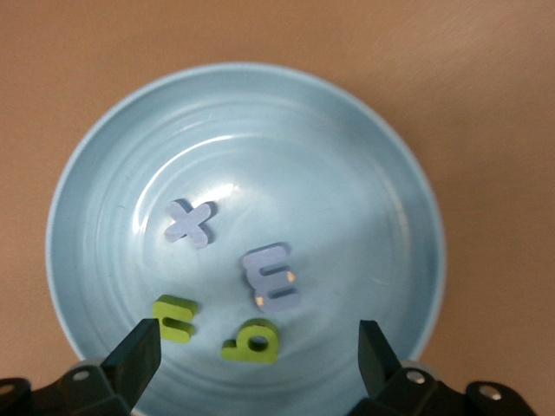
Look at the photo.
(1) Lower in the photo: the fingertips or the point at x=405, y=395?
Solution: the point at x=405, y=395
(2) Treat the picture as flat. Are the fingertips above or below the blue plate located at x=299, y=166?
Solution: below
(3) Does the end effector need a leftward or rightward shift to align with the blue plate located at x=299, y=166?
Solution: right
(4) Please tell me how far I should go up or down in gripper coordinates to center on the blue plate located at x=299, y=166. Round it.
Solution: 8 centimeters up
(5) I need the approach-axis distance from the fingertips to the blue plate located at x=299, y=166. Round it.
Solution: around 2 centimeters
